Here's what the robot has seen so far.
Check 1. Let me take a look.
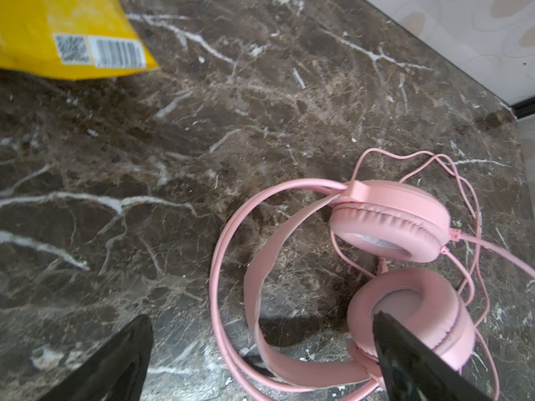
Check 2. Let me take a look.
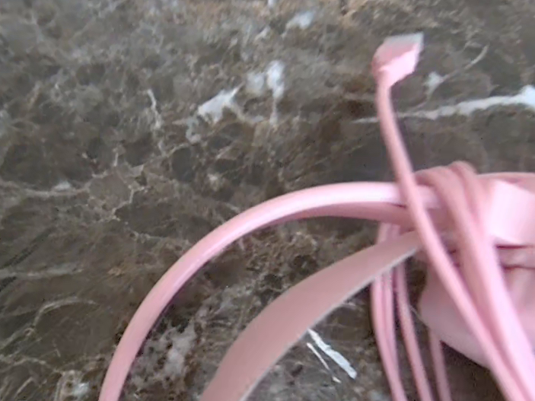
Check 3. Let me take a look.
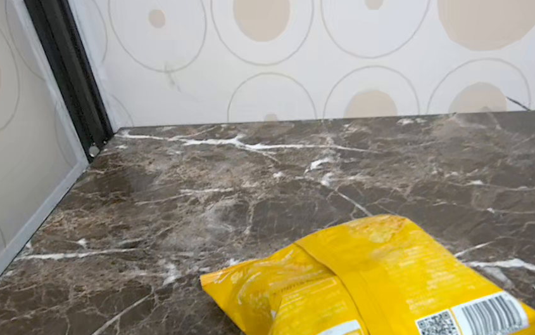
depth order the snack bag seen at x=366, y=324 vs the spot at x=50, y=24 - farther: the spot at x=50, y=24
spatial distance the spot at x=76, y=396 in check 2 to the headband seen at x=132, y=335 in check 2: 34 mm
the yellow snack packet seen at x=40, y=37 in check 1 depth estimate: 126 mm
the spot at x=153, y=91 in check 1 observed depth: 200 mm
